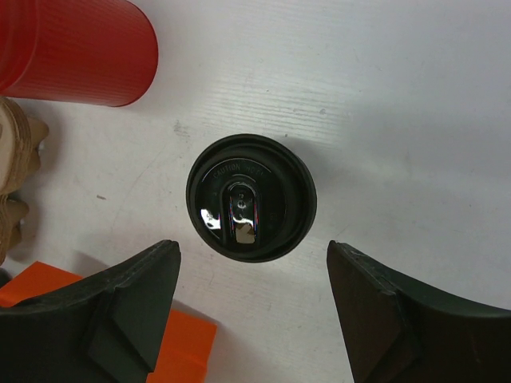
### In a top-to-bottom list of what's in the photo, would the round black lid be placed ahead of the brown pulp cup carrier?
No

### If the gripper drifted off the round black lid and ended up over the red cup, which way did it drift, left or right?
Left

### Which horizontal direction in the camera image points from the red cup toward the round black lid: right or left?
Right

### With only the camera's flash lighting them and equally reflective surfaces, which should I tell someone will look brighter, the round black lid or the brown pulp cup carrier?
The round black lid

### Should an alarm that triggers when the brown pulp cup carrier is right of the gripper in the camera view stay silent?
Yes

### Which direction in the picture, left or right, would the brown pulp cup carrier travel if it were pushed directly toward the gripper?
Right

